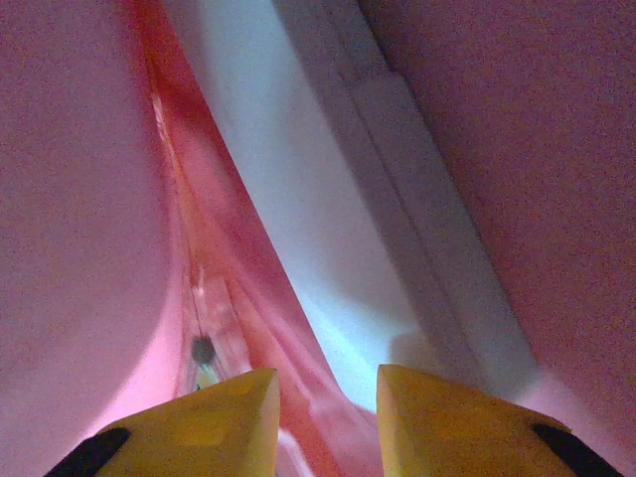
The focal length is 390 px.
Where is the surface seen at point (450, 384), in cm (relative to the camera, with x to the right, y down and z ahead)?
(2.6, 2.8, 7.8)

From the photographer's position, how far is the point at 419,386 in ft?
0.253

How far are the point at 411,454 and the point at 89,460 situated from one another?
48 millimetres

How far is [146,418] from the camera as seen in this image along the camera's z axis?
6.8 cm

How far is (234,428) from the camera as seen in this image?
6.4 cm

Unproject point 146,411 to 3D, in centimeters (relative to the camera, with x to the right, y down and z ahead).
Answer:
(-3.1, 3.1, 7.0)

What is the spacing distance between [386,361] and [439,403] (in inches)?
1.09

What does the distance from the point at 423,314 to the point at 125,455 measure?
0.185ft

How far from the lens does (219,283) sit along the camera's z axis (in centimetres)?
18.1

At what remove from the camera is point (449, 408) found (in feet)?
0.227

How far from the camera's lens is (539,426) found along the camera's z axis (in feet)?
0.203

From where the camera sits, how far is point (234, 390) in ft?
0.257

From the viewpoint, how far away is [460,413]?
0.068m

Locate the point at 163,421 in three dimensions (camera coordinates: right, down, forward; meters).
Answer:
(-0.027, 0.031, 0.067)

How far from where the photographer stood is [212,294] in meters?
0.180

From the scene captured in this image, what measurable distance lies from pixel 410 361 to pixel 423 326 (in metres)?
0.013
